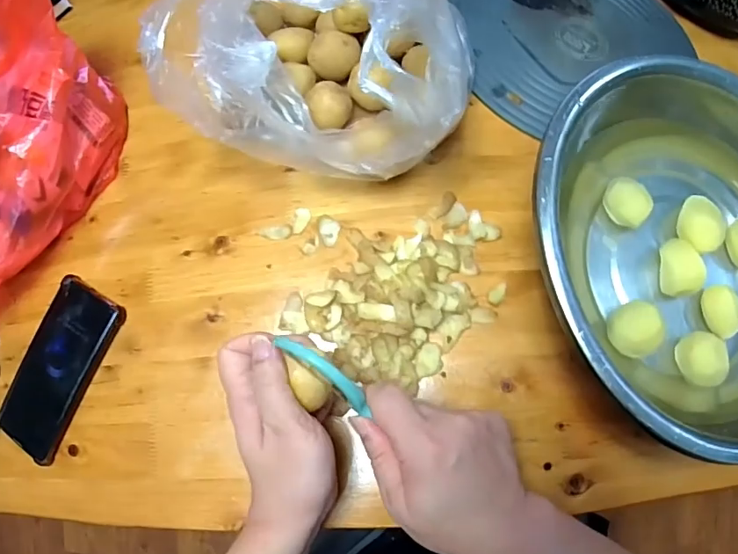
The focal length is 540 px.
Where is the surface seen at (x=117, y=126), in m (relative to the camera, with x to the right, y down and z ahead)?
(-0.241, -0.159, 0.483)

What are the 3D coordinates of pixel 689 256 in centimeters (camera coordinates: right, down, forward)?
(25.8, -2.9, 38.4)

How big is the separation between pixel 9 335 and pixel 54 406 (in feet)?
0.321

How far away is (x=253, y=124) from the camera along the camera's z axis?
1.404ft

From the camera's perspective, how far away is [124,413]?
429 millimetres

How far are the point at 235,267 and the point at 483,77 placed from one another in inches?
11.13

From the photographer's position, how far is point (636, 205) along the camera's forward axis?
0.402 m

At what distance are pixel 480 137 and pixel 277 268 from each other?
21.0cm

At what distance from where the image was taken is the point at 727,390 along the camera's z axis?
382 mm

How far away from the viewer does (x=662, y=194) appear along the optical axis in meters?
0.428

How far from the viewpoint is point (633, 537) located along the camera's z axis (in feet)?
3.472

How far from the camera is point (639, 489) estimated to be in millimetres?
375

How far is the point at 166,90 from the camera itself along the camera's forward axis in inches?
13.46

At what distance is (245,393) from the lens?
0.335 meters

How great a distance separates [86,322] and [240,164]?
202mm

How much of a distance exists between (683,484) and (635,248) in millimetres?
197

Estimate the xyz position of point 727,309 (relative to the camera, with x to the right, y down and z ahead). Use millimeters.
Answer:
(293, 10, 373)
